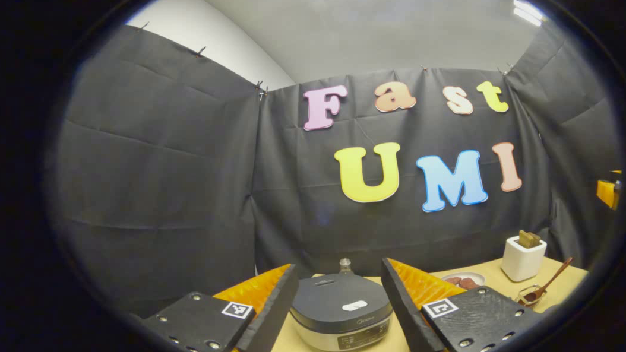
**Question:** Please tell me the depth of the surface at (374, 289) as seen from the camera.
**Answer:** Approximately 0.40 meters.

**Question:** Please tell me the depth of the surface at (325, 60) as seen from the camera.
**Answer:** Approximately 2.72 meters.

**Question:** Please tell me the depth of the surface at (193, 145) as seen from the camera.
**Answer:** Approximately 0.89 meters.

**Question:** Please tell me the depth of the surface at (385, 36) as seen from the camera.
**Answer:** Approximately 1.91 meters.

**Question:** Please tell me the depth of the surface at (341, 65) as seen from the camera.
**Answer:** Approximately 2.81 meters.

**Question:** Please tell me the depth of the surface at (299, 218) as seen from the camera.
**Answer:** Approximately 1.09 meters.

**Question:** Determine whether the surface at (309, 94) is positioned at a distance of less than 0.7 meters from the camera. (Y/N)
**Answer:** N

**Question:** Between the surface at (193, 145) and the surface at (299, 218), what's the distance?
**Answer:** ~0.77 meters

